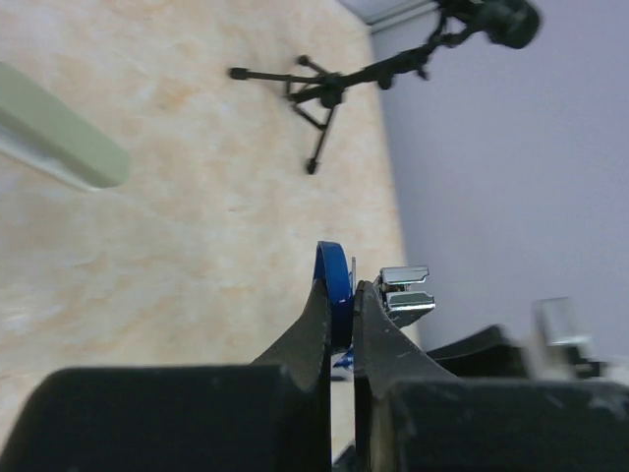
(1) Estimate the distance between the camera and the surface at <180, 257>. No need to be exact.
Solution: 40 cm from the camera.
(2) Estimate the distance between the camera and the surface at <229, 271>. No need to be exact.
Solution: 45 cm from the camera.
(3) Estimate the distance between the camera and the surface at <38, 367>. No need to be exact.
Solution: 29 cm from the camera.
